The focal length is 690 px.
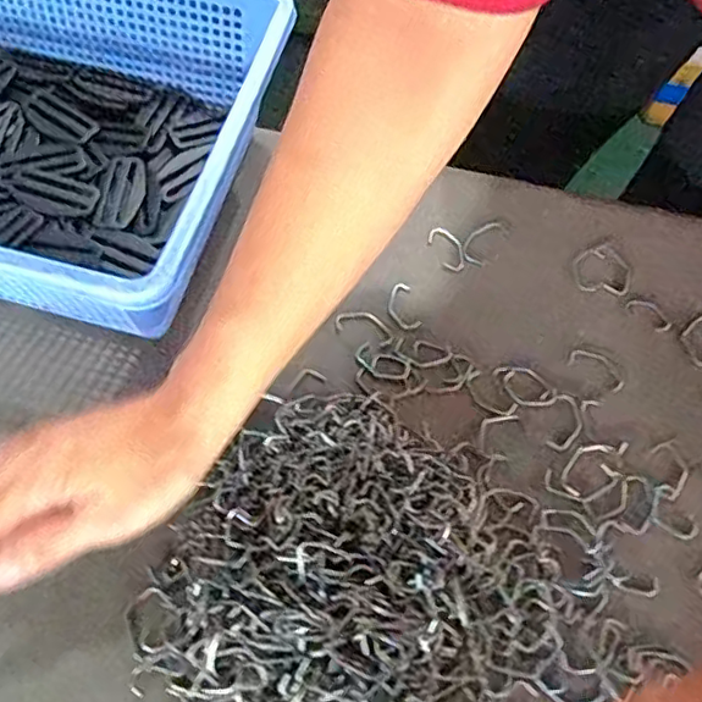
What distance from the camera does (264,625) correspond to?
32.9cm

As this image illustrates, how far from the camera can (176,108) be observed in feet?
1.583

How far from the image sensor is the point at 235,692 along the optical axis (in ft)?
1.078

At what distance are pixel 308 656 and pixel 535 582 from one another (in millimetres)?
123

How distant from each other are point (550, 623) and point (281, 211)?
0.245 metres

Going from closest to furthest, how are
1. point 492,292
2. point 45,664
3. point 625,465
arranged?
point 45,664 < point 625,465 < point 492,292

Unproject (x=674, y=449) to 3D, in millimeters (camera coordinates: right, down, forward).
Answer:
(181, 55, 407)

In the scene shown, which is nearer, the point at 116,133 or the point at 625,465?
the point at 625,465

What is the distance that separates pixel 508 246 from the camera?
18.51 inches

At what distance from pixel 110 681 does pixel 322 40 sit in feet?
1.043

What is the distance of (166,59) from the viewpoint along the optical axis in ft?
1.555

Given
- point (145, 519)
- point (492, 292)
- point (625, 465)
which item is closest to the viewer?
point (145, 519)

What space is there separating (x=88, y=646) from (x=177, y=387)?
14.6 centimetres

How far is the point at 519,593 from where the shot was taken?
36.2 cm

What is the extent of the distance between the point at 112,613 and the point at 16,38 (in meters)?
0.412

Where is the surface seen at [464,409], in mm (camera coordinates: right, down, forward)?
(65, 33, 412)

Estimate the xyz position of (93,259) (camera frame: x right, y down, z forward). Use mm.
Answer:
(-163, -58, 419)

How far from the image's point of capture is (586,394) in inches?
16.61

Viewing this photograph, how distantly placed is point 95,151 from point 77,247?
0.258 ft

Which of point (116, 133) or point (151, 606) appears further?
point (116, 133)

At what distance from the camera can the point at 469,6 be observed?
0.276 m

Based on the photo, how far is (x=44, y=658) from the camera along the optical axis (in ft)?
1.111

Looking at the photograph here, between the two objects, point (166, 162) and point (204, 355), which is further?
point (166, 162)
